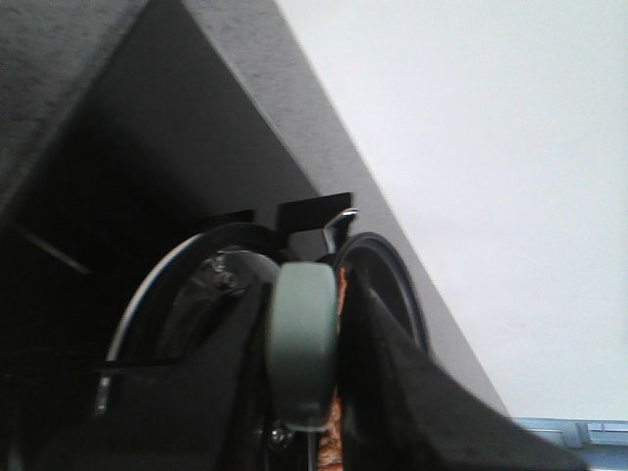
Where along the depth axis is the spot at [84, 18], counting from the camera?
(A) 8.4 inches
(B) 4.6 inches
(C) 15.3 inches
(A) 8.4 inches

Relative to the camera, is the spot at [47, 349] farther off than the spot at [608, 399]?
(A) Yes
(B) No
(B) No

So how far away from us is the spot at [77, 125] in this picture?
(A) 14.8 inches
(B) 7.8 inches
(B) 7.8 inches

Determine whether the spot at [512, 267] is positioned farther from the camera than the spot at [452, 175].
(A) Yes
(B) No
(A) Yes

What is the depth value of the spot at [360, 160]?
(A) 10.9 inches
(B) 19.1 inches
(B) 19.1 inches

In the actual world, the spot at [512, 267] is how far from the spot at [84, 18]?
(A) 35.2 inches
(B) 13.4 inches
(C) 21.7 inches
(C) 21.7 inches

